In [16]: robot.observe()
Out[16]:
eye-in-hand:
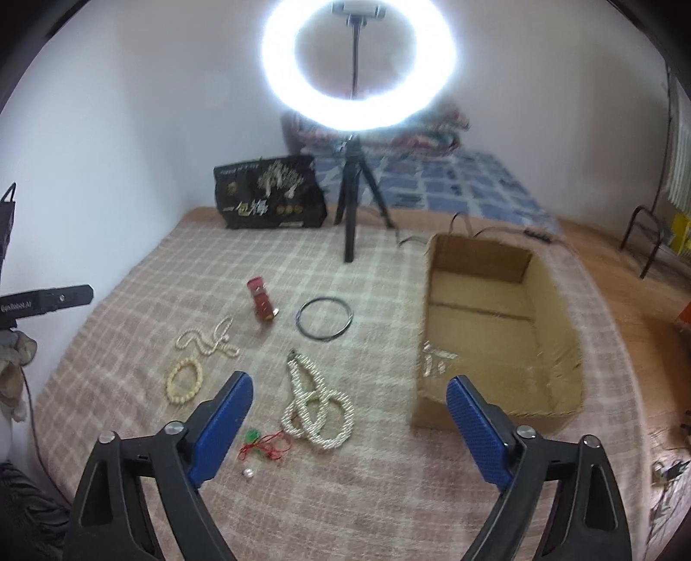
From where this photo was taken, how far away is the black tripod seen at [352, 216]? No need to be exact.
0.41 m
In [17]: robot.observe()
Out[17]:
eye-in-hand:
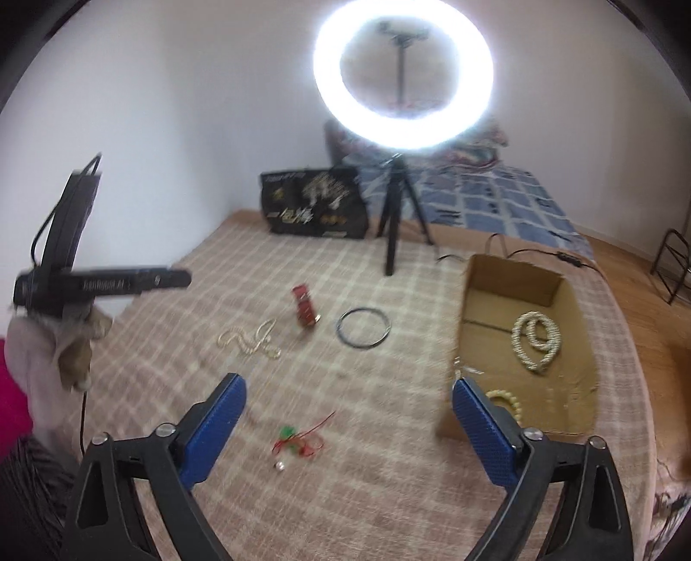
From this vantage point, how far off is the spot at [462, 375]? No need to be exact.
0.28 m
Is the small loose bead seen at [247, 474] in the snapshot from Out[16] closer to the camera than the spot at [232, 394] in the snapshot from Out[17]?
nope
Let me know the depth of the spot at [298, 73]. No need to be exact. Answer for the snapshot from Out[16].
0.28 m
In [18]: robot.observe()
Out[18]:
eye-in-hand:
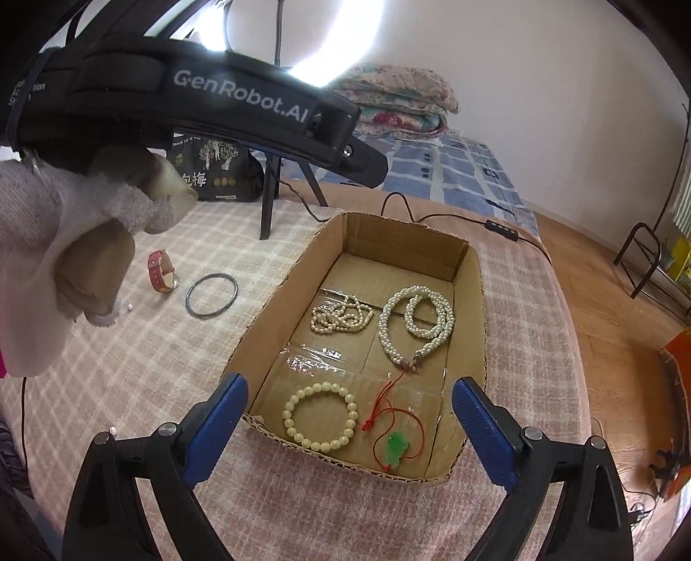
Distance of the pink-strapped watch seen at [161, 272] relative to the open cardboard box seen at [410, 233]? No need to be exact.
0.31 m
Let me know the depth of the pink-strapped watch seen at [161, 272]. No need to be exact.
0.27 m
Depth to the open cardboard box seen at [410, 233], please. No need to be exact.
0.31 m
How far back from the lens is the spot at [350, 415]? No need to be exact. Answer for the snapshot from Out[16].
0.24 m
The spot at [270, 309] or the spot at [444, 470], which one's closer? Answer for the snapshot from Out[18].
the spot at [444, 470]
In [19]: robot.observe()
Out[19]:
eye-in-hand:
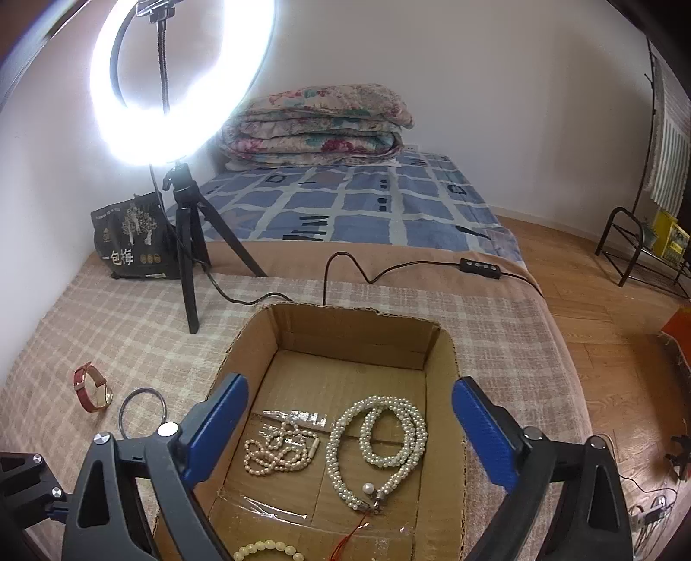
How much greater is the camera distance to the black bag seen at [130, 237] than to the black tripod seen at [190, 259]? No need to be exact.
0.06 m
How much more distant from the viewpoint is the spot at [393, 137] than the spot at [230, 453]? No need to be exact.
0.63 m
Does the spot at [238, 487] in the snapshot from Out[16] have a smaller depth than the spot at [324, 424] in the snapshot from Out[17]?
yep
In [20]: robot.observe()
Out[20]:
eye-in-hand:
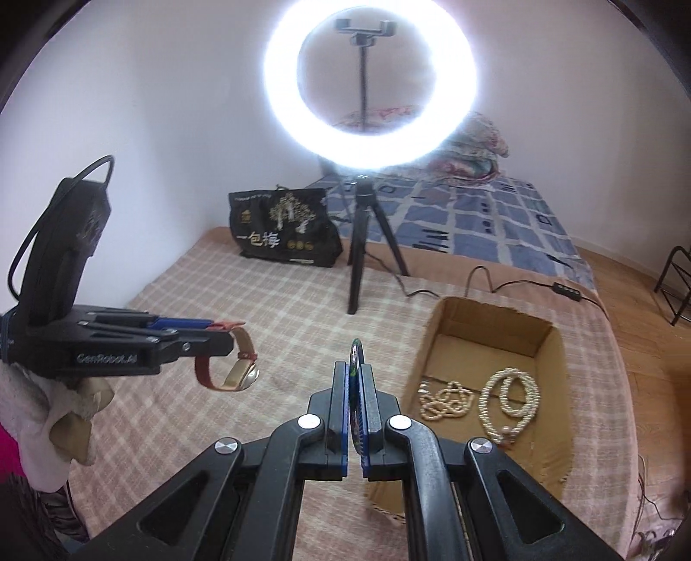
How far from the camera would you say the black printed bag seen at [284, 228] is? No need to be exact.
0.48 m
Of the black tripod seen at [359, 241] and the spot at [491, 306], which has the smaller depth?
the spot at [491, 306]
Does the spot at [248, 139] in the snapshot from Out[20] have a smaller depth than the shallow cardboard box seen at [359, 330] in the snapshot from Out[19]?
nope
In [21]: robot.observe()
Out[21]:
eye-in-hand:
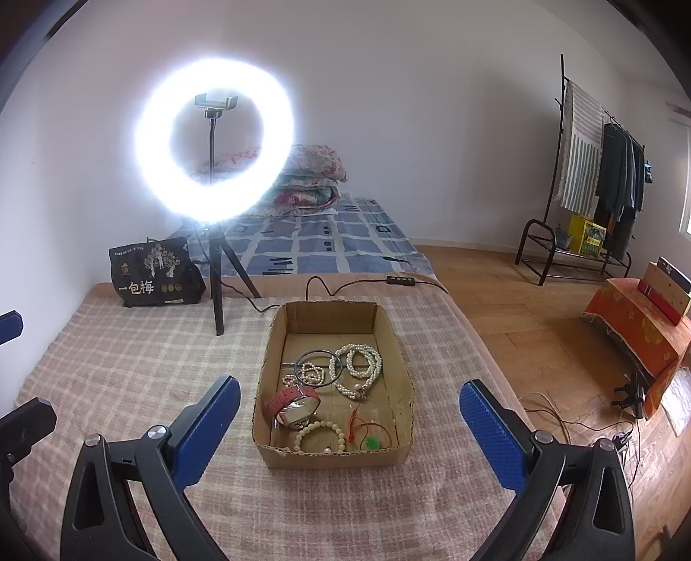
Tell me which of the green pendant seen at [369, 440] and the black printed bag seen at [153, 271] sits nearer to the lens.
the green pendant
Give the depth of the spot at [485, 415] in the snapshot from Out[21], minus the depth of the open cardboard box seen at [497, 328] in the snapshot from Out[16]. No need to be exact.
-0.21 m
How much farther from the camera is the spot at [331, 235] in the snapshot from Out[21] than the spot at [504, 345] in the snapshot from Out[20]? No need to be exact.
0.63 m
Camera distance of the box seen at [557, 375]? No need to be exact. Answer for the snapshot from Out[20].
0.22 m
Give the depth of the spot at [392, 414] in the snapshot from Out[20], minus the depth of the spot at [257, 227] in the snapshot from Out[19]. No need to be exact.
-0.44 m
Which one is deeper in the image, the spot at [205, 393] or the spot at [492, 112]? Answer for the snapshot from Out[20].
the spot at [492, 112]
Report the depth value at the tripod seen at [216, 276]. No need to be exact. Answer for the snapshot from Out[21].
0.44 m
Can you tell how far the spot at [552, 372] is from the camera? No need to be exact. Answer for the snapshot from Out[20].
0.24 m
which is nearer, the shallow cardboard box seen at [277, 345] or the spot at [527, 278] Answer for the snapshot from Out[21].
the shallow cardboard box seen at [277, 345]
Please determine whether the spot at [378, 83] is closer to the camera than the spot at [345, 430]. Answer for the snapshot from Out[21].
nope
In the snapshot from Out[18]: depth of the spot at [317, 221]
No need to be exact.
0.41 m
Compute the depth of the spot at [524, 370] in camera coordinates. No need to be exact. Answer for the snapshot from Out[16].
0.24 m
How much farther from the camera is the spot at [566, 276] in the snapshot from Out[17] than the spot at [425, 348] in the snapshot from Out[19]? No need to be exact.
0.16 m
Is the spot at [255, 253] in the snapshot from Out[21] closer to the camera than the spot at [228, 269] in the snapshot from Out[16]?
nope
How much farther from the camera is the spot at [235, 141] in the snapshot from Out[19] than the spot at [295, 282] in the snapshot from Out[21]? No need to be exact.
0.22 m
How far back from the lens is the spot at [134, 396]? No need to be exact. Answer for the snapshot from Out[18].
0.20 m
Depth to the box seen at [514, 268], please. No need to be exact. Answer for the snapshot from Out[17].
0.34 m
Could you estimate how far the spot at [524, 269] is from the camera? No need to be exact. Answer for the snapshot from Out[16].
0.34 m
